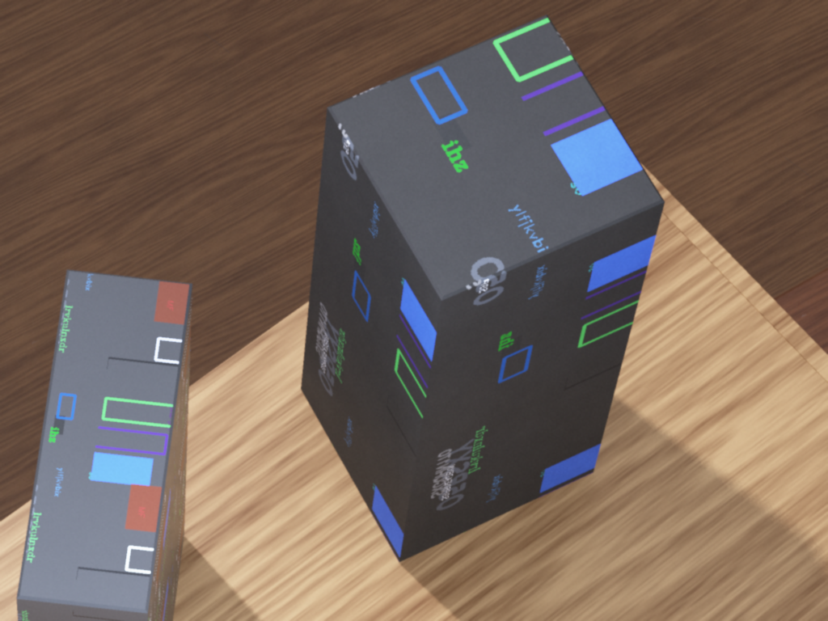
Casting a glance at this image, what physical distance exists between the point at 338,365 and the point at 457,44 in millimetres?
1644

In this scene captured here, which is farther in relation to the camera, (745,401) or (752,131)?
(752,131)

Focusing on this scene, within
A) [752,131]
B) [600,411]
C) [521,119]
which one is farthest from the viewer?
[752,131]

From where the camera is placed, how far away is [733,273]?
1270 mm

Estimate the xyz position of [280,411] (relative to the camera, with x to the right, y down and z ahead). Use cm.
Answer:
(-4.4, 3.4, 123.4)

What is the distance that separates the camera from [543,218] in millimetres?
1060

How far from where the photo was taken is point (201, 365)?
8.753ft

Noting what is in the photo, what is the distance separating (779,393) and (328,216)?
0.678 feet

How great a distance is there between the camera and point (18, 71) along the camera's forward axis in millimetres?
2770

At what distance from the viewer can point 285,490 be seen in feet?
4.01

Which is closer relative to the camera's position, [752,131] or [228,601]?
[228,601]

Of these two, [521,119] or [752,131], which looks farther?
[752,131]

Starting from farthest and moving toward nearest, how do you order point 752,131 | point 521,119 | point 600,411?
point 752,131, point 600,411, point 521,119

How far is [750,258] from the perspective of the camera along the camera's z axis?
274.0 cm

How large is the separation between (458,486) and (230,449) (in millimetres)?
89

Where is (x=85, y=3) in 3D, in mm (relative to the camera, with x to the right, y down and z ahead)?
(-249, -233, 2802)

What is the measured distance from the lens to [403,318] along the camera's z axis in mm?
1090

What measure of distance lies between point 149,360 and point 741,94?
1.80 meters

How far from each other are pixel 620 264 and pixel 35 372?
160.2cm

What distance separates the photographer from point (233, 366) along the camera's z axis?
4.071 ft

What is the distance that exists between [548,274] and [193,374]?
63.31 inches

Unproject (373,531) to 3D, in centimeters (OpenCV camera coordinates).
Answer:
(-1.3, 7.3, 121.6)

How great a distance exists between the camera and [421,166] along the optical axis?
1065 mm
